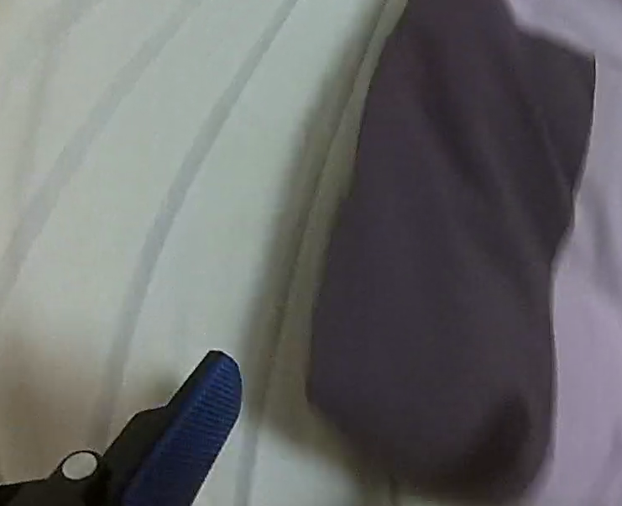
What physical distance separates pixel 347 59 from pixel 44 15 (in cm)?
17.5

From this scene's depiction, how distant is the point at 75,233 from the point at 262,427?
0.10m

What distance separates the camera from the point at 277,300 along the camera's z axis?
0.662 ft

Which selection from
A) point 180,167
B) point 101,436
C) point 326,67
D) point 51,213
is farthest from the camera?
point 326,67

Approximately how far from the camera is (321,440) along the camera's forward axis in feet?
0.57

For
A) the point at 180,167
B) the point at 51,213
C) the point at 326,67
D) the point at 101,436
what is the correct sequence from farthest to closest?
the point at 326,67 > the point at 180,167 > the point at 51,213 > the point at 101,436

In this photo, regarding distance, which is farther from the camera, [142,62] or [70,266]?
[142,62]

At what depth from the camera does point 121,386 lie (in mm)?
166

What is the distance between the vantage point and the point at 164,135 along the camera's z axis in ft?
0.74

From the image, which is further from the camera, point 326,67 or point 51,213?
point 326,67

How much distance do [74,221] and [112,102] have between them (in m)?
0.06

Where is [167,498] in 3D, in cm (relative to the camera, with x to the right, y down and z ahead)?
(-2.8, 4.4, 8.5)

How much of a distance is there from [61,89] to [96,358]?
0.12 metres

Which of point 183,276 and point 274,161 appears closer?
point 183,276

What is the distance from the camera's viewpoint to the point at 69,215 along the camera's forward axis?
190 millimetres

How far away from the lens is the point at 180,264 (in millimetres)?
196

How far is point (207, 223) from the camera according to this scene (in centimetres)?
21.0

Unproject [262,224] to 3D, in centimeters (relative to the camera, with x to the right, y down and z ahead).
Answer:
(-2.1, -1.1, 21.7)

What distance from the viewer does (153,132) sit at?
224mm

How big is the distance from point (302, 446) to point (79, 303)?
0.304ft

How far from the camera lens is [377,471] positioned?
0.555 feet

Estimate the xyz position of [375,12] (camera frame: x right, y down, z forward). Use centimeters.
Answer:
(3.6, -15.6, 31.3)

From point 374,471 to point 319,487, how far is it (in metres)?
0.02
